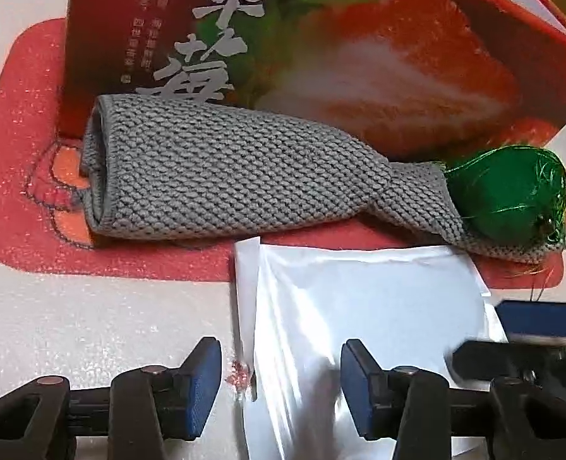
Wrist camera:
Tell me how far into the scene the silver pouch at column 351, row 311 sits, measured from the camera.
The camera is 186 mm from the silver pouch at column 351, row 311.
Based on this photo, what's the distance between the spot at pixel column 106, row 76 and the silver pouch at column 351, row 311?
~138 mm
Looking at this photo, what's the depth of the spot at pixel column 328, row 381?
It's roughly 165 mm from the lens.
If you stretched a string from the spot at pixel column 453, row 182 straight to the spot at pixel column 85, row 368, how long would it be?
Looks like 201 mm.
what depth is the spot at pixel column 453, row 182 at
It's about 243 mm away.
How much distance lies between the spot at pixel column 68, row 51 and the spot at pixel column 195, row 414, point to point?
Straight line: 142 mm.
